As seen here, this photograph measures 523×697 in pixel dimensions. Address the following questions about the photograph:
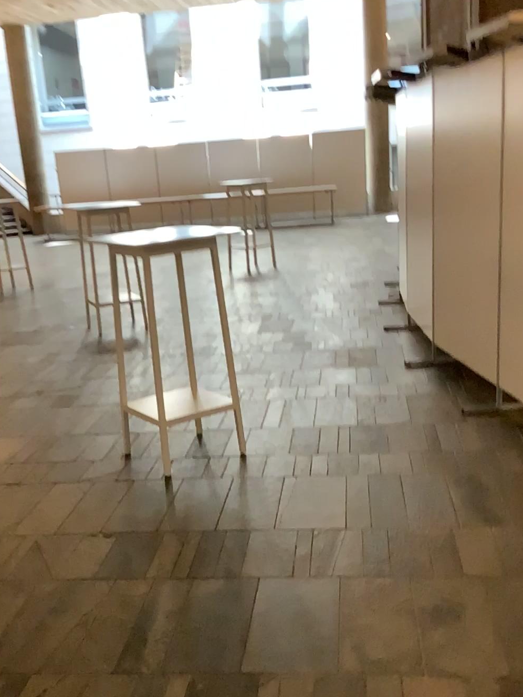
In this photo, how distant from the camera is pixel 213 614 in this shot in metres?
2.83

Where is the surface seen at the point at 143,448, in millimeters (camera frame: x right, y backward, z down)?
(-638, -4492, 540)

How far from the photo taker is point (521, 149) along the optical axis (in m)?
4.23

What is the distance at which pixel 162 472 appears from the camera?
4135 mm

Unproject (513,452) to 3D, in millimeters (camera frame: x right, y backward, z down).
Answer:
(1209, -4040, 502)

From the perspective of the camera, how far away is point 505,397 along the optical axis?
4768 millimetres

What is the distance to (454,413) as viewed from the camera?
4.68 m

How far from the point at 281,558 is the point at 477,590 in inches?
29.2

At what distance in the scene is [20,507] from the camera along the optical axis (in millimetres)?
3838

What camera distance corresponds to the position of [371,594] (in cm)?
288

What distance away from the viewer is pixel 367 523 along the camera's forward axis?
11.2 feet

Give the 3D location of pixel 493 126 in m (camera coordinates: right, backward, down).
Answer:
(1.23, -4.55, -1.18)

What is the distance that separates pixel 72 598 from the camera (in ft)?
9.84
